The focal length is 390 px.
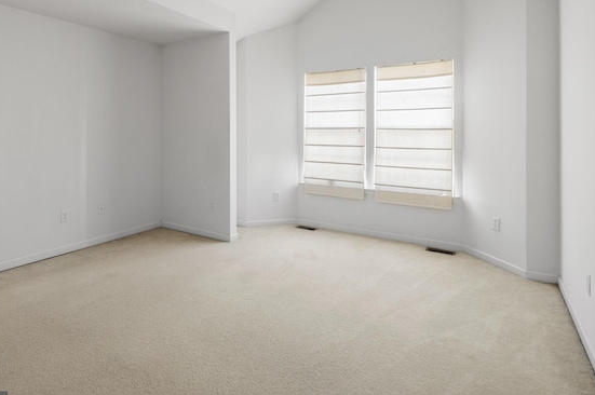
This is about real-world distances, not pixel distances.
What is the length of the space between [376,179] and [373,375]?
3.39m

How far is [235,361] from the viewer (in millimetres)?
2314

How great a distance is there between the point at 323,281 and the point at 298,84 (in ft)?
10.6

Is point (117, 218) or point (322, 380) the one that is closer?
point (322, 380)

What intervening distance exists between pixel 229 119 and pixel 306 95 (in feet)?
4.78

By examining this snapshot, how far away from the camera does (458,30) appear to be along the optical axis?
14.9 feet

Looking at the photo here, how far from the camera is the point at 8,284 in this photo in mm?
3445

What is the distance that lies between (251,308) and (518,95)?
3142mm

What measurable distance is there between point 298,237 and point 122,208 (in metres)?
2.35

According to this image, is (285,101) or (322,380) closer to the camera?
(322,380)

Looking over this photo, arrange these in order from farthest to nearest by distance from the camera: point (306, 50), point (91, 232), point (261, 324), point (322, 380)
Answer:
point (306, 50) → point (91, 232) → point (261, 324) → point (322, 380)

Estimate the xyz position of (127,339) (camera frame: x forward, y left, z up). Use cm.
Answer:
(253, 110, -92)

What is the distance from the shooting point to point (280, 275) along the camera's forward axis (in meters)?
3.79

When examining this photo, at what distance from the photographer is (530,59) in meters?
3.67

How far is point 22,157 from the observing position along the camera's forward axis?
12.7 ft

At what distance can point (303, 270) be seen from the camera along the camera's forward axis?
156 inches

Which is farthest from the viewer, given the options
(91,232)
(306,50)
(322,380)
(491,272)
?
(306,50)

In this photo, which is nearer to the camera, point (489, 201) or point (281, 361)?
point (281, 361)

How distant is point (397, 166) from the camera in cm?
514

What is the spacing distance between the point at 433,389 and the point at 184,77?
4.64 meters

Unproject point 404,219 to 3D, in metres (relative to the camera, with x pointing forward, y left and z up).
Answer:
(5.14, -1.36, -0.28)

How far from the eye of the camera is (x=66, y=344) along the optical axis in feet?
8.01

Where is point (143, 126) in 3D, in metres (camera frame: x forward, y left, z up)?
(5.29, 2.12, 0.97)
